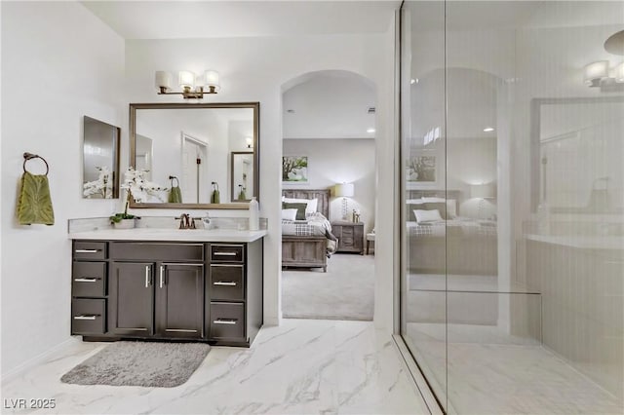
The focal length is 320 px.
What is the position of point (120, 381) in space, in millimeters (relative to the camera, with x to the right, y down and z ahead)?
(-1181, 1073, 1973)

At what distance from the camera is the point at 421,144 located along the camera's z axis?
6.95 ft

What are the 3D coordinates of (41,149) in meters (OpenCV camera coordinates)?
(-1.89, -0.41, 2.23)

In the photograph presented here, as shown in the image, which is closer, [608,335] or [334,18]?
[608,335]

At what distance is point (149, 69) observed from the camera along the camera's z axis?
123 inches

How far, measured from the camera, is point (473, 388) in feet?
4.39

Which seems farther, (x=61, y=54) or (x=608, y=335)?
(x=61, y=54)

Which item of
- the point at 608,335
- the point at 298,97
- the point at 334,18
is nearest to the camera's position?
the point at 608,335

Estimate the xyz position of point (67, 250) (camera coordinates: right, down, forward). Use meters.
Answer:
(-1.89, 0.34, 2.48)

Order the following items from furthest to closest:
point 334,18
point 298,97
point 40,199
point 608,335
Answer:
1. point 298,97
2. point 334,18
3. point 40,199
4. point 608,335

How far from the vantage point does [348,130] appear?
677cm

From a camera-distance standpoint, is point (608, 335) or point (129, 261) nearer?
point (608, 335)

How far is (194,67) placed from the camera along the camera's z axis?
3088mm

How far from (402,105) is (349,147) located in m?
4.92

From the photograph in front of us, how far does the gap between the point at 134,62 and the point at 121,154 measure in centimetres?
91

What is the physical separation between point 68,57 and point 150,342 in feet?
7.51

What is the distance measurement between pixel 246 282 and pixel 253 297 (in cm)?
28

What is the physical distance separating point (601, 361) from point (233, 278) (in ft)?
7.04

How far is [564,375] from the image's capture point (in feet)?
2.60

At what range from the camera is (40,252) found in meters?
2.23

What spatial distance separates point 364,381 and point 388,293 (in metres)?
0.95

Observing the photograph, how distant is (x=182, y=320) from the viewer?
8.04ft

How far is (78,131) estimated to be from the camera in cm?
259
